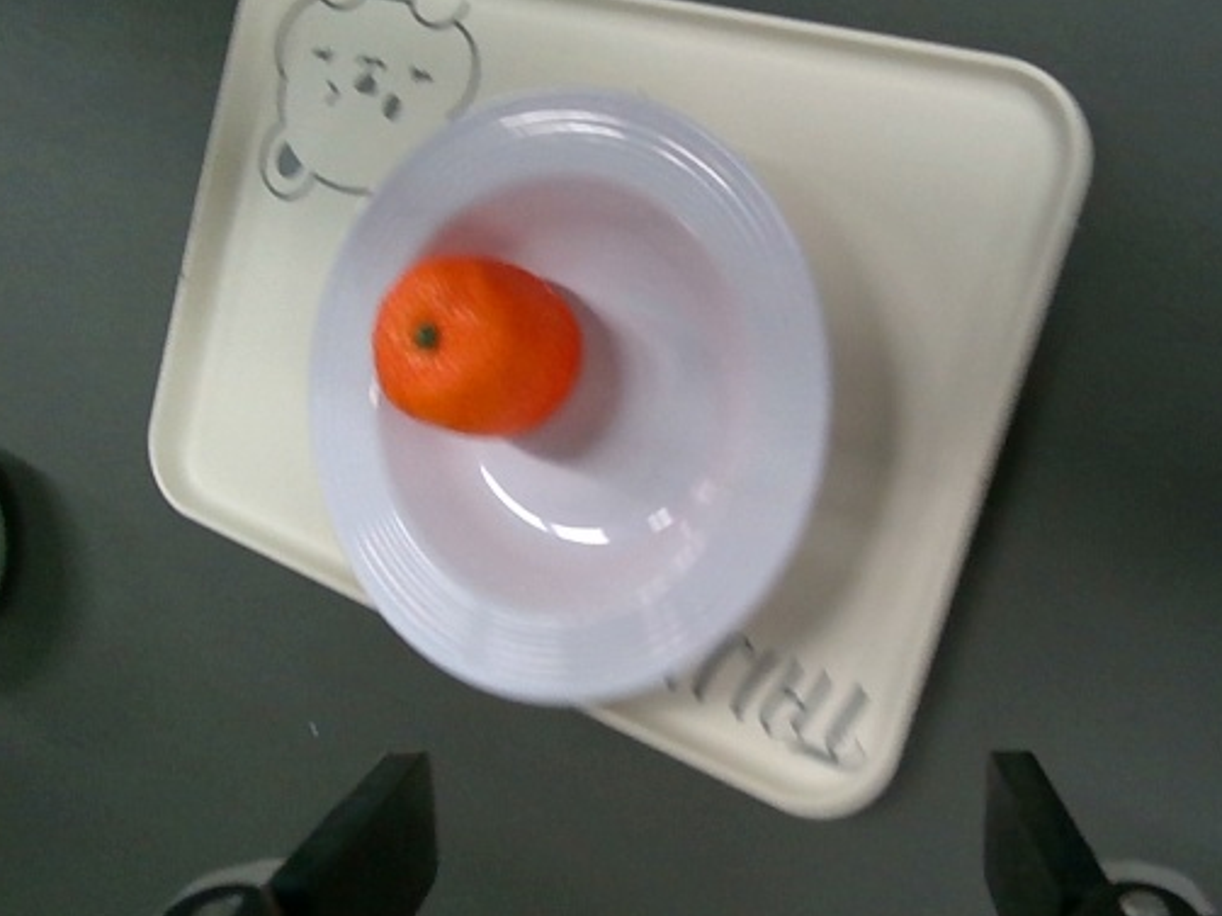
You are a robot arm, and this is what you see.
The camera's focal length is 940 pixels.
**Let me know the depth of the plate at 564,564. [millimetres] Answer in a sentence.**
It's 377 mm away.

**Report the depth value at the orange at 479,346. [millimetres] Tell me briefly.**
317 mm, roughly.

**Q: distance between the plate at 564,564 and the tray at 926,168 in millimetres? Tell me briefly.**
Close to 204 mm.

**So how far away from us is the tray at 926,168 in this picture in millimetres? Tell me briefly.**
Estimated at 325 mm.

**How wide do my fingers need to spread to hold the orange at 479,346 in millimetres? Tell me briefly.**
Something like 71 mm.

